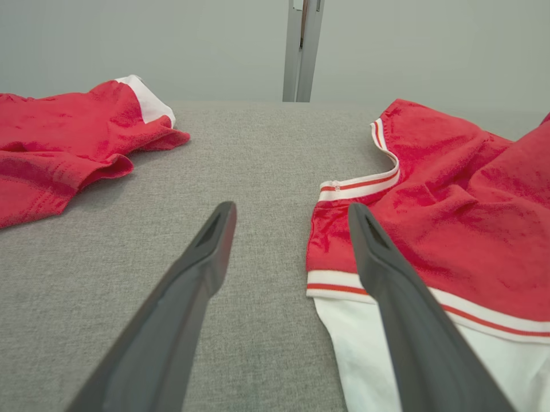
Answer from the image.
camera range to the spot at pixel [327, 321]: 166 mm
which farther the spot at pixel [427, 272] or the spot at pixel [105, 37]: the spot at pixel [105, 37]
the spot at pixel [511, 338] to the spot at pixel [99, 118] dist: 368 mm
more remote of the spot at pixel [51, 233] and the spot at pixel [511, 338]: the spot at pixel [51, 233]
the spot at pixel [497, 256] z-depth: 190 mm
estimated depth of the spot at pixel [99, 118]: 265 mm
